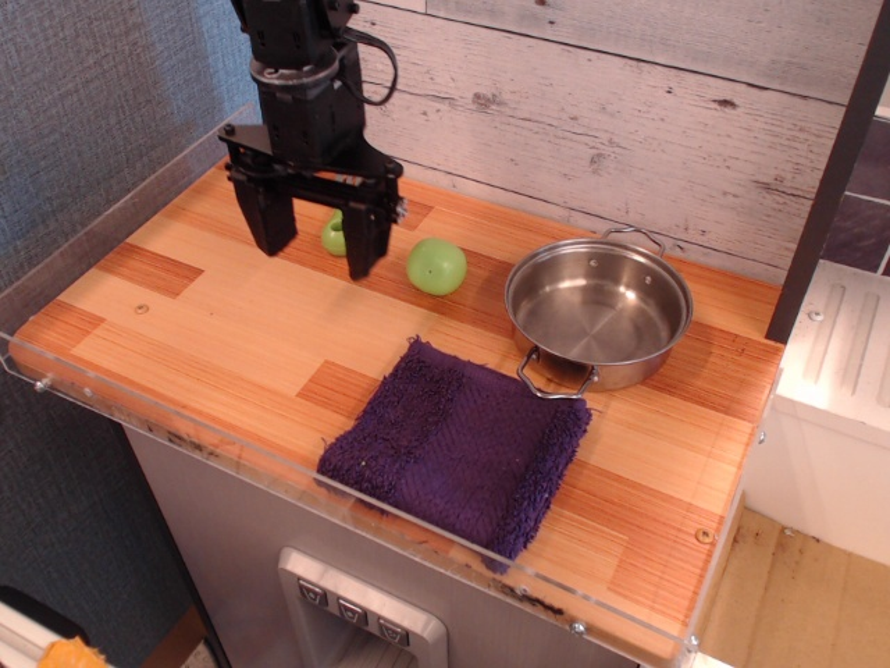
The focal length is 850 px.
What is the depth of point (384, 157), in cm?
40.5
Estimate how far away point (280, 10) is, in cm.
35.4
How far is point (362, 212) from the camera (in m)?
0.40
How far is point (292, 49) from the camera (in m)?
0.36
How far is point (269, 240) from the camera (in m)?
0.45
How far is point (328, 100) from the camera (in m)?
0.39
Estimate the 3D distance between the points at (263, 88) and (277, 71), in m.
0.01
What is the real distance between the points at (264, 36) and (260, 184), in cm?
8.6
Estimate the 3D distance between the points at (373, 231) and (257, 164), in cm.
7.2
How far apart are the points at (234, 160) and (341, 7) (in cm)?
10.6
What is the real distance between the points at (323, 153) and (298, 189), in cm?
3.3
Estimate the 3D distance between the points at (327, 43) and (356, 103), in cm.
3.9
